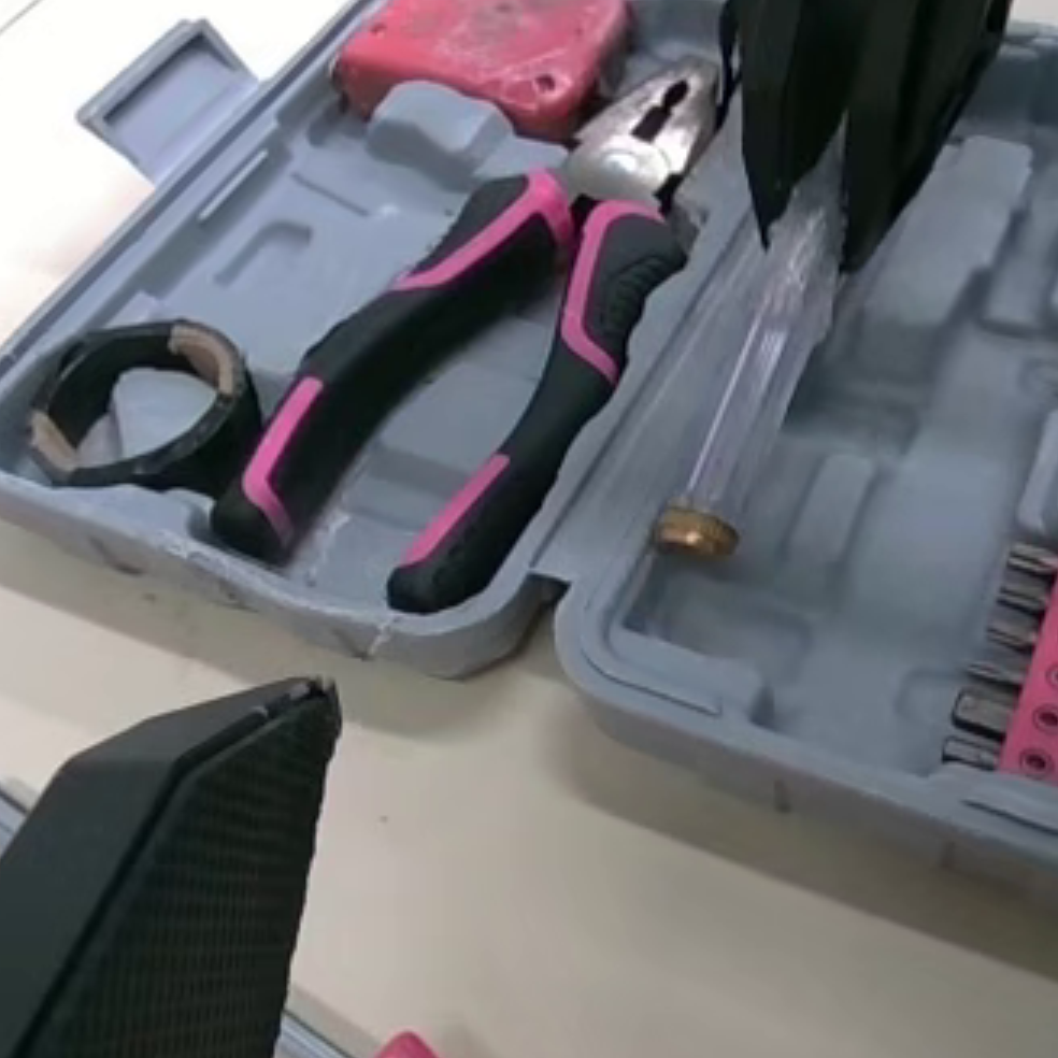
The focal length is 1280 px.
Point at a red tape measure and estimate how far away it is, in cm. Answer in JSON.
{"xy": [491, 27], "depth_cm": 30.4}
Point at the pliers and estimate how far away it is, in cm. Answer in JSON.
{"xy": [546, 437], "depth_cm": 22.5}
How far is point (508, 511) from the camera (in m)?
0.219
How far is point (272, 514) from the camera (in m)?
0.222
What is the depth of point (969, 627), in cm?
20.5
